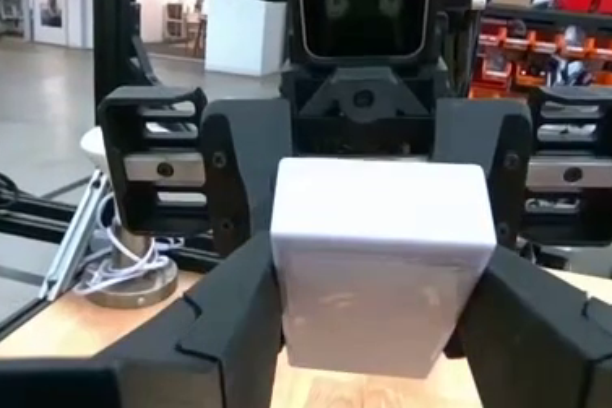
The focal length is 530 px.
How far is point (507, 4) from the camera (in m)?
1.966
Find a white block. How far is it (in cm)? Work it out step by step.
Pixel: (382, 223)
Opposite edges: (274, 263), (480, 272)
Span in the image = √((480 − 274)² + (272 − 263)²) = 206 px
Actual span ≈ 3.4 cm
Distance = focal length × actual span ÷ span in the image = 530 × 3.4 ÷ 206 = 8.7 cm
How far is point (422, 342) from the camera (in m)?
0.102
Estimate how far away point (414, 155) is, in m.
0.184
